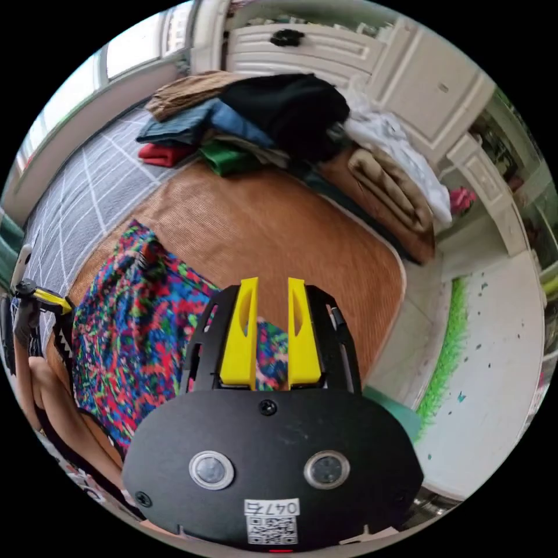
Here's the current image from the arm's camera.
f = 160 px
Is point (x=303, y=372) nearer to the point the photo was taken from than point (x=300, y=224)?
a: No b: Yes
b

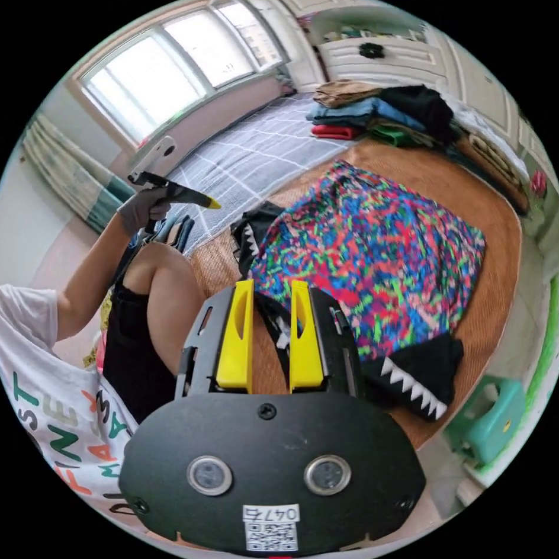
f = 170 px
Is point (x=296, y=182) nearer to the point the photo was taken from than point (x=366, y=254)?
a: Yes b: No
b

